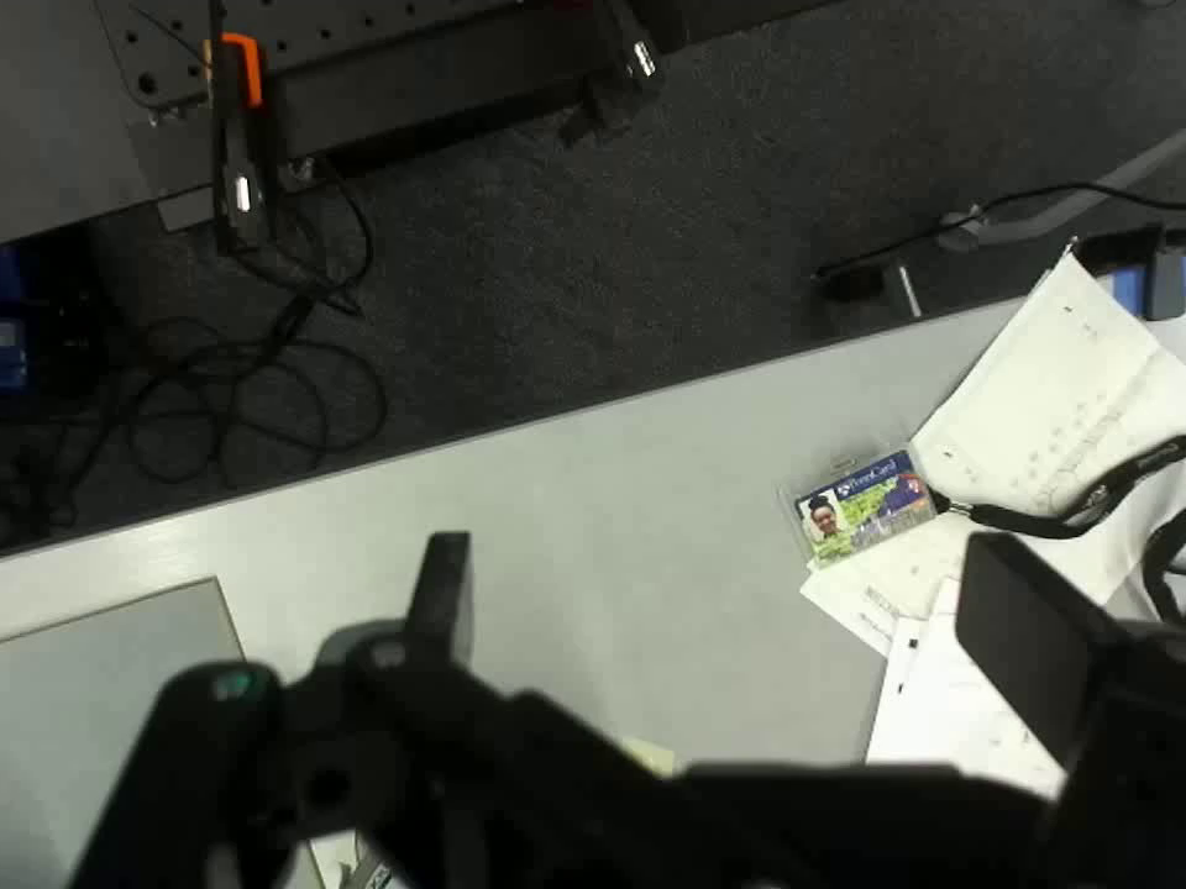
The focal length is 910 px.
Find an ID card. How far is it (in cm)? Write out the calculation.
Location: (871, 504)
Edge pixels: (804, 534), (921, 482)
Apparent span = √((921 − 804)² + (534 − 482)²) = 128 px
Physical span ≈ 8.7 cm
Depth = focal length × physical span / apparent span = 910 × 8.7 / 128 = 61.9 cm
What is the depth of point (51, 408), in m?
1.23
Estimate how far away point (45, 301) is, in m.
1.12
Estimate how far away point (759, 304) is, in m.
1.31
